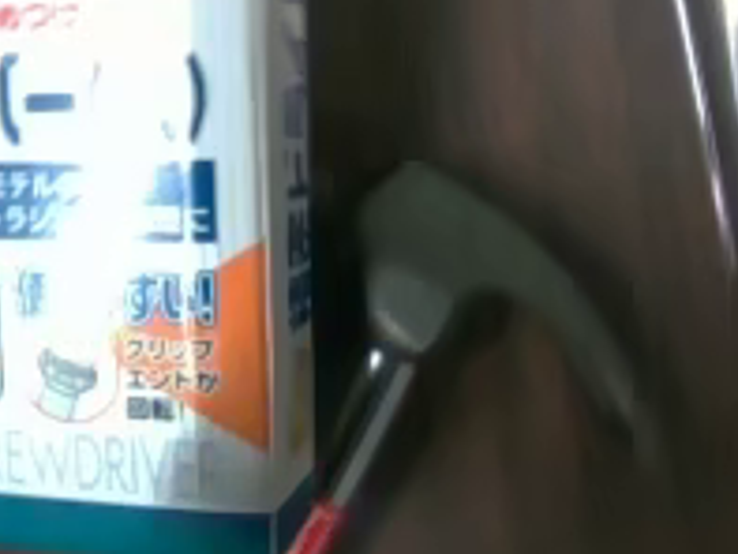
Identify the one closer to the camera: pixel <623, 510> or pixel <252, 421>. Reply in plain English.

Pixel <252, 421> is closer.

